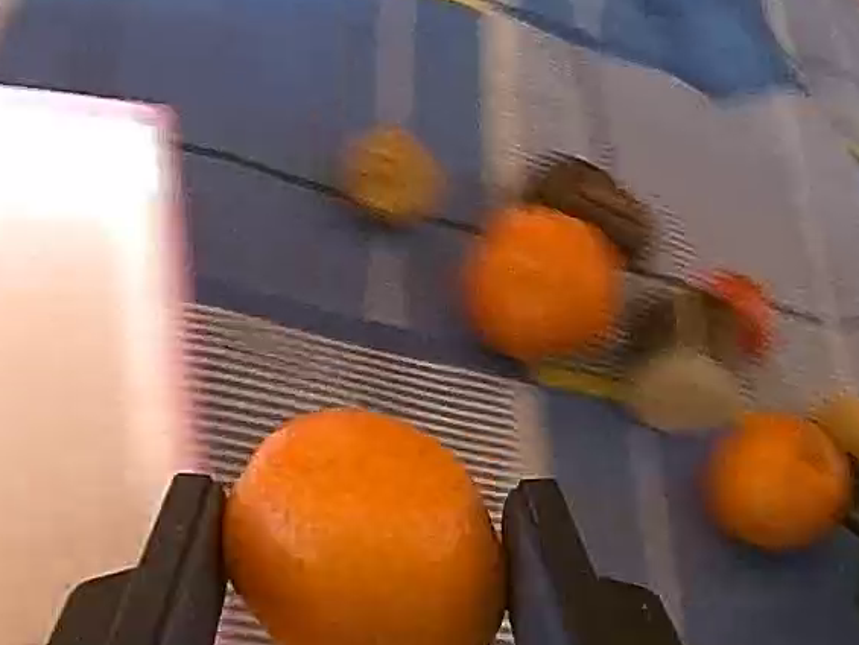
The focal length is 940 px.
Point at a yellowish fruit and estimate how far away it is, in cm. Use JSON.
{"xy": [364, 551], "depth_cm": 10.2}
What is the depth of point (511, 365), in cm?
25.2
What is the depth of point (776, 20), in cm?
41.1
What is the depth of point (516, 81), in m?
0.33
